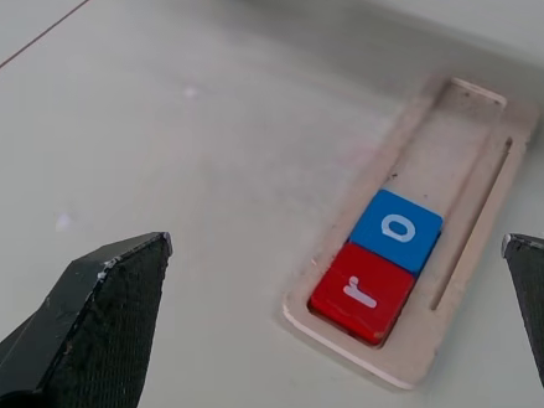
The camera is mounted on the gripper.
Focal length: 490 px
In the actual world, the spot at pixel [310, 101] is how far from the wooden tray seen at [469, 181] in cm? Answer in JSON.
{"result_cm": 9.0}
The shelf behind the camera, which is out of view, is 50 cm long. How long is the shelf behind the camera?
50 cm
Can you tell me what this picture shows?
A gripper's two dark fingers frame a pale surface where a wooden holder contains a red tile and a blue tile, each marked with a white letter.
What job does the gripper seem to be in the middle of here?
It seems to be placing letter tiles into a wooden holder, or taking them out.
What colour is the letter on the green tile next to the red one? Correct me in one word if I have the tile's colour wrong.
Blue
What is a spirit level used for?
Checking whether a surface is level
